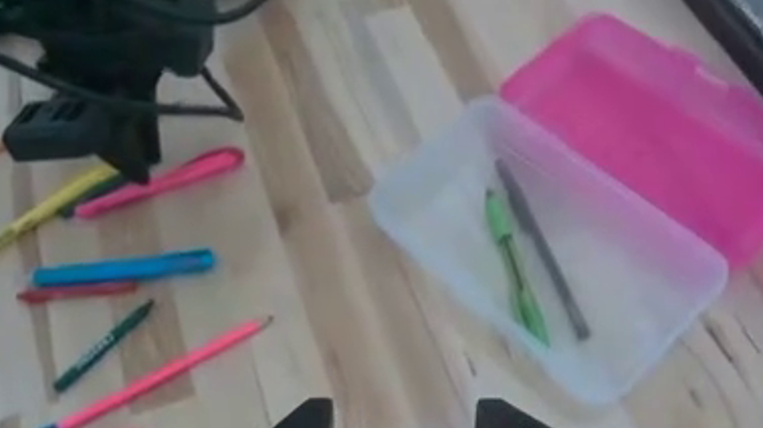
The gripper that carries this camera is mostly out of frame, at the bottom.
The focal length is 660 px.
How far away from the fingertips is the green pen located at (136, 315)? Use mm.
389
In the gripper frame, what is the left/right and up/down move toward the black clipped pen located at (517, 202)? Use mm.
119 right; 39 down
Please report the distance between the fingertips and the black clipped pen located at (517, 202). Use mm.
407
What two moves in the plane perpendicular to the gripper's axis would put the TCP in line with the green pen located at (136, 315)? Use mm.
157 left; 110 down
